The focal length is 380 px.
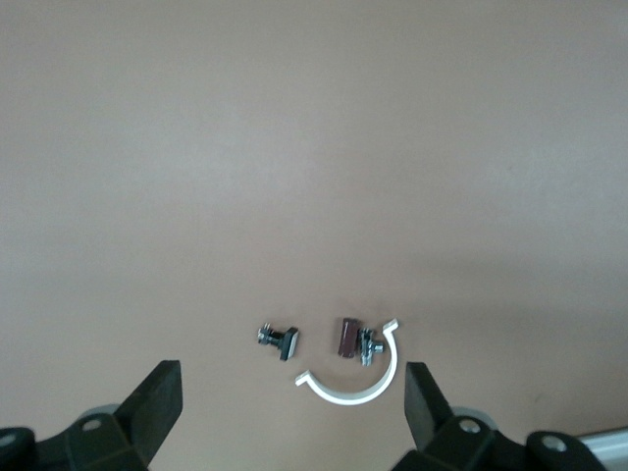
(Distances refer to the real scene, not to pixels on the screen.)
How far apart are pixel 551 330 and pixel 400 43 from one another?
522 millimetres

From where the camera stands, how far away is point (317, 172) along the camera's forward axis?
625 mm

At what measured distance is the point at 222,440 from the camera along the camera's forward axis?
0.688 meters

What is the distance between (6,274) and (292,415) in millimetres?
585

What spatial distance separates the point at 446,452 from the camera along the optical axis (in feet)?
0.307

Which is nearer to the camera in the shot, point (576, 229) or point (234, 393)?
point (576, 229)

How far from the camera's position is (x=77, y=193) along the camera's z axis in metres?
0.667

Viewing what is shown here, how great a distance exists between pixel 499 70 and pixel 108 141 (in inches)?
25.74

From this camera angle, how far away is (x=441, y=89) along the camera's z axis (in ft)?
1.951

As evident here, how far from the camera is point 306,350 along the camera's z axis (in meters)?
0.658

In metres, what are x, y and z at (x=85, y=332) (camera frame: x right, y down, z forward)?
(-0.424, 0.169, 0.691)

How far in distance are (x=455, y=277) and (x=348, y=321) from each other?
0.190 meters

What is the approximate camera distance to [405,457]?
0.086m

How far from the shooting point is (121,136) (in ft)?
2.129

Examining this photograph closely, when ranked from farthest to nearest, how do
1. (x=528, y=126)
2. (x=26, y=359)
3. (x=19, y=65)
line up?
1. (x=26, y=359)
2. (x=19, y=65)
3. (x=528, y=126)

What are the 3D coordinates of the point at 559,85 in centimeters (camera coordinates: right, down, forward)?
(37.3, -23.6, 57.9)

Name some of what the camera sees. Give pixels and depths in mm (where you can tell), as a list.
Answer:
- small black clip (280,340): 640 mm
- white C-shaped ring (353,397)

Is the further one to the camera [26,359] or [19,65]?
[26,359]
